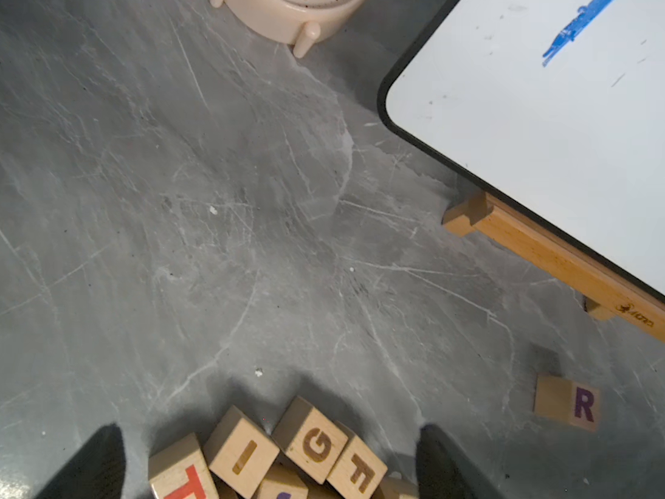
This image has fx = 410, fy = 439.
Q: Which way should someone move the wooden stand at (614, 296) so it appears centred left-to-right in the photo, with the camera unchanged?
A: left
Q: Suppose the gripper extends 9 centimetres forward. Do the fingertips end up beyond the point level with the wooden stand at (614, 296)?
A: no
